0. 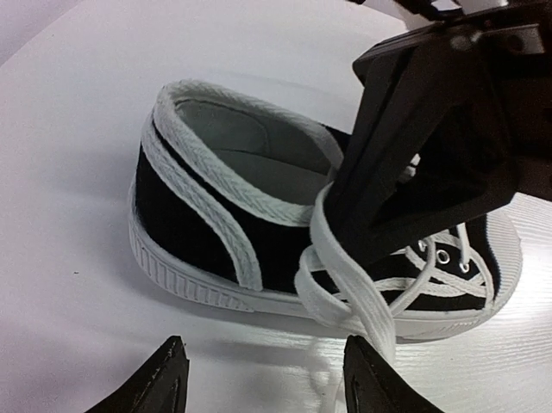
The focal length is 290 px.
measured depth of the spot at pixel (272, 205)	8.9 cm.
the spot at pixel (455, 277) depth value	12.0 cm.
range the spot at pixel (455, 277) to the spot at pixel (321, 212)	8.8 cm.
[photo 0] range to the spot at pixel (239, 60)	25.9 cm.
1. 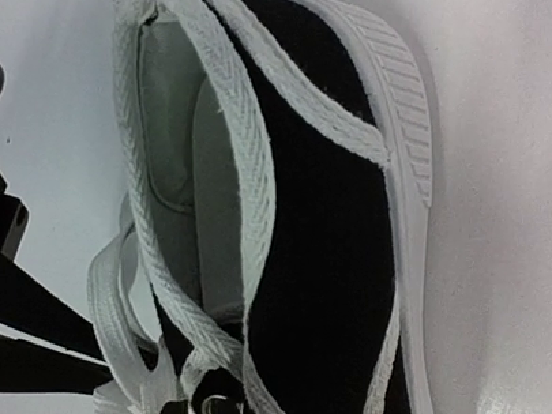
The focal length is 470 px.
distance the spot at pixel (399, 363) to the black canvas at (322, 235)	3.4 cm.
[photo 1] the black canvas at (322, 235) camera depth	9.3 cm.
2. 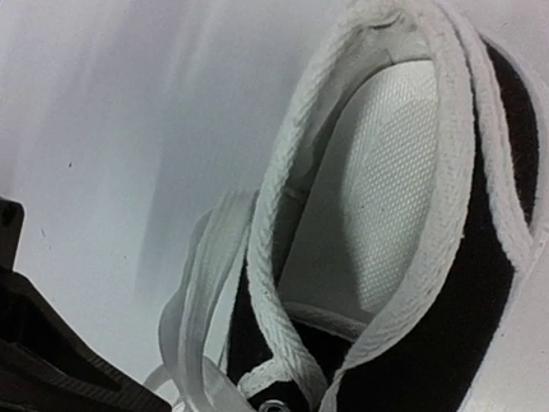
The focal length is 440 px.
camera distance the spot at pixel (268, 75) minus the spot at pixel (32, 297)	6.7 cm.
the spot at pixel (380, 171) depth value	12.5 cm.
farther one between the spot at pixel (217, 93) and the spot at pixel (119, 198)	The spot at pixel (119, 198).
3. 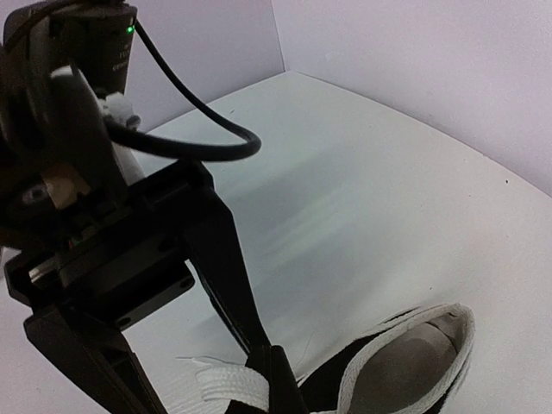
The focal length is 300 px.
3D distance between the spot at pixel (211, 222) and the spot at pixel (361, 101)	44.9 cm.
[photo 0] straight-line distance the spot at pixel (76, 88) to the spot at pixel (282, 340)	25.1 cm.
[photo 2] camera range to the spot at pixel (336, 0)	17.6 cm.
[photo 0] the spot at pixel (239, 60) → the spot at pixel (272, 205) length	22.0 cm.
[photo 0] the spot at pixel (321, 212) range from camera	9.1 cm.
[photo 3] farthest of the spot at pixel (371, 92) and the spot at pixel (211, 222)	The spot at pixel (371, 92).
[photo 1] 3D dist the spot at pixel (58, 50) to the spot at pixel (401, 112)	23.8 cm.
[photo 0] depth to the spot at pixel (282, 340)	13.5 cm.
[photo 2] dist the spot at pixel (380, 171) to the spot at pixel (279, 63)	9.0 cm.
